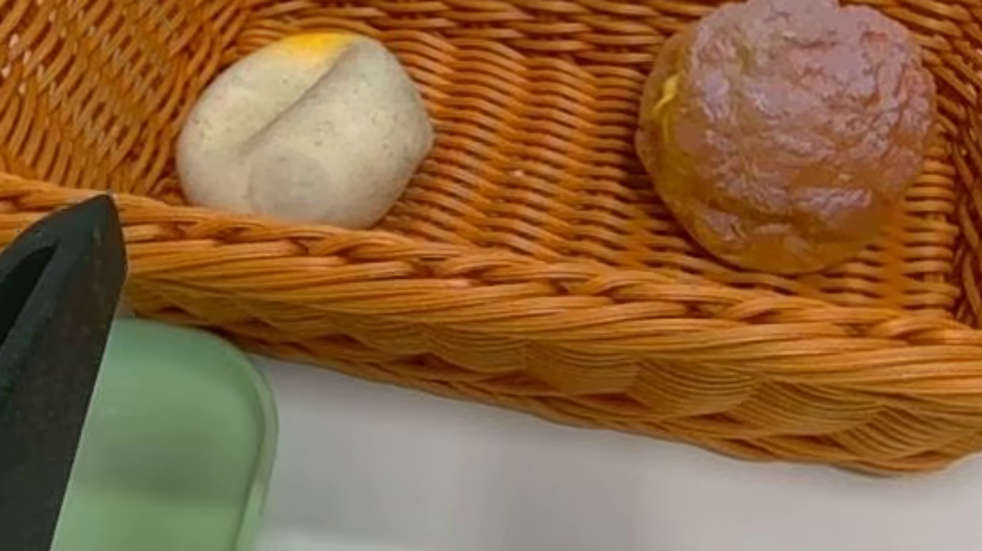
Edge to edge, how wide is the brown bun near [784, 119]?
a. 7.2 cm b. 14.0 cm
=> a
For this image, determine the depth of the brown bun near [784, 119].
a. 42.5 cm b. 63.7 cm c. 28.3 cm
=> c
